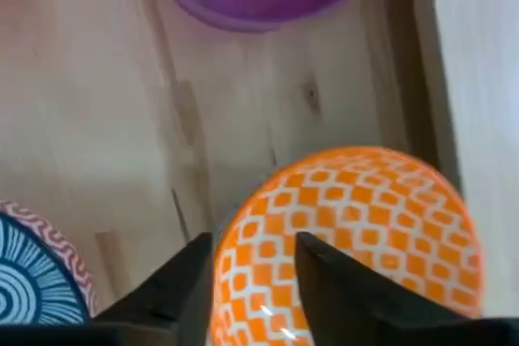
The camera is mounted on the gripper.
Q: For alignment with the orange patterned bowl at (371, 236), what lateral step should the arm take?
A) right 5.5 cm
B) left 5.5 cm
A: A
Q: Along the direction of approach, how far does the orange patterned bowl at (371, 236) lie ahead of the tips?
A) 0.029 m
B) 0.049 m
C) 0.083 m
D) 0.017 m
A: B
